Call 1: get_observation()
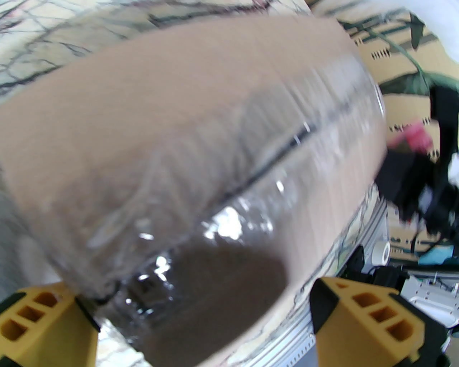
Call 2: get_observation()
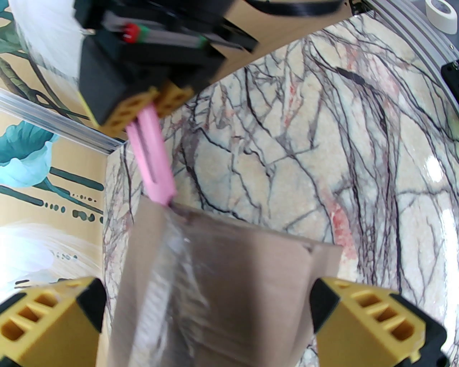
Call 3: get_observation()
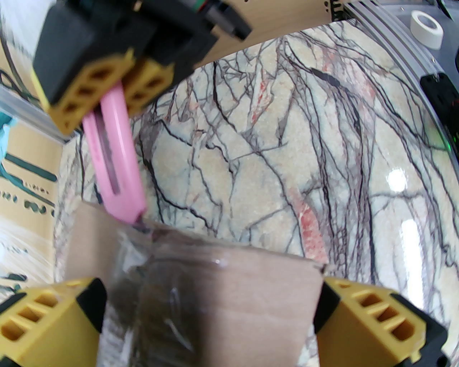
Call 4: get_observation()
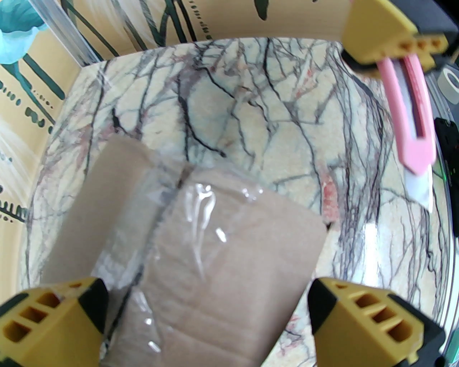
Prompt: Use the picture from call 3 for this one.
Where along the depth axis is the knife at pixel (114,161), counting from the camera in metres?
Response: 0.098 metres

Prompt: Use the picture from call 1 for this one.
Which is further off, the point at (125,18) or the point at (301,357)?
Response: The point at (301,357)

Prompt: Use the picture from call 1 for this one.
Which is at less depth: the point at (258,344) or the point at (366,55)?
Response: The point at (258,344)

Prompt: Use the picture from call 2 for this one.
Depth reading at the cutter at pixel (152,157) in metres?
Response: 0.139 metres

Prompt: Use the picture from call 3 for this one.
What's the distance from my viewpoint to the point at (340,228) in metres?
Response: 0.212 metres

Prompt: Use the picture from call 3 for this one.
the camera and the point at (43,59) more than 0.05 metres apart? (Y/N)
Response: Y

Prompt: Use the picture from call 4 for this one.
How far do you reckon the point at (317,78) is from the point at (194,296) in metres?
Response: 0.347 metres

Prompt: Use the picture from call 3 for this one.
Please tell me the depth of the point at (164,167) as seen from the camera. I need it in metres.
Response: 0.341 metres

